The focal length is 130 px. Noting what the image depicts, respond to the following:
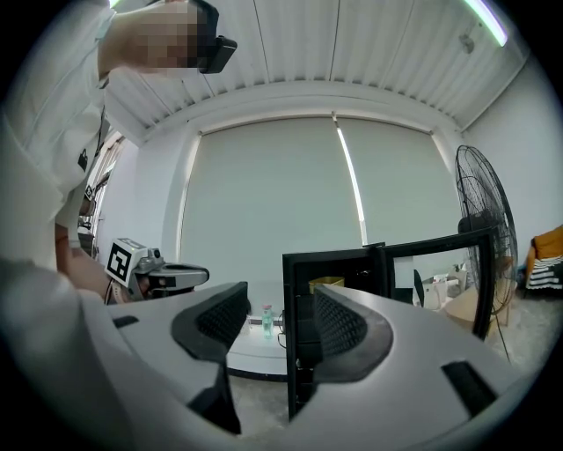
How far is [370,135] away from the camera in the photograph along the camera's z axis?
4.050 feet

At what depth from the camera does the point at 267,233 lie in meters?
1.100

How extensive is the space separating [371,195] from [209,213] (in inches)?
60.91

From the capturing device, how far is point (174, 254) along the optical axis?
1.101 m

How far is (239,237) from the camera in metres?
1.115

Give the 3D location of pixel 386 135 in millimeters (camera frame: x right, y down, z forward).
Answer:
(1312, -1095, 1223)

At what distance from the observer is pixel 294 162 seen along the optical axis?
4.013ft

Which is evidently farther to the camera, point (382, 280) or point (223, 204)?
point (223, 204)

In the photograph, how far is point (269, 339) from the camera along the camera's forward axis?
2.653ft

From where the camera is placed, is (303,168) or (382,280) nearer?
(382,280)

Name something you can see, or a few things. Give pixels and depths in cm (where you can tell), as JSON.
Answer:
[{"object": "standing fan", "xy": [485, 220]}, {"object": "small black fridge", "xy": [303, 329], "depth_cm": 63.2}]

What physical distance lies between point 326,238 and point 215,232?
0.988 m

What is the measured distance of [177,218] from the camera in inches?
45.97

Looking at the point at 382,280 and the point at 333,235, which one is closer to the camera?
the point at 382,280

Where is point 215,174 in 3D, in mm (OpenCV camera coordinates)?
(-696, -507, 1280)

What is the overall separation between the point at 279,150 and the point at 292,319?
54.77 inches

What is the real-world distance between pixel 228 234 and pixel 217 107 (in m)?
1.569

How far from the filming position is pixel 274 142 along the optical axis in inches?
51.17
